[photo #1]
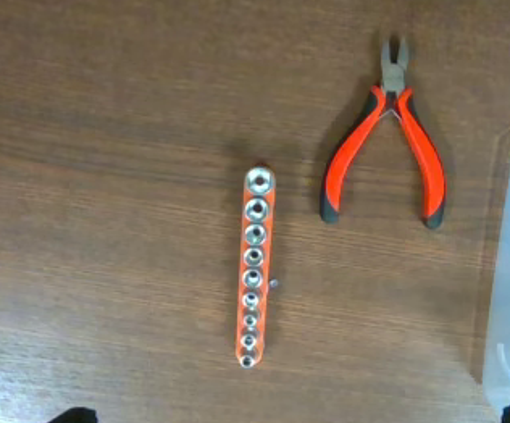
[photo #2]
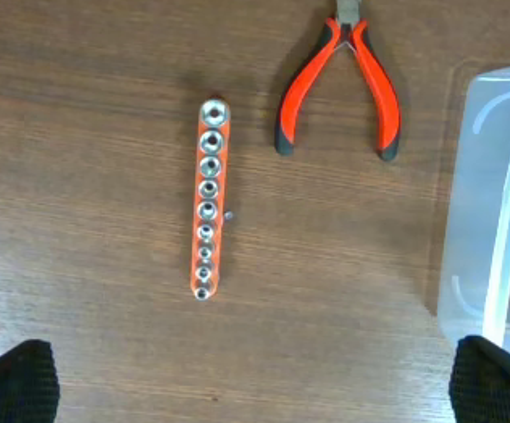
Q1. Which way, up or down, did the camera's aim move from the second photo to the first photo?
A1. Up.

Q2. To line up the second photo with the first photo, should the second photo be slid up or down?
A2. Down.

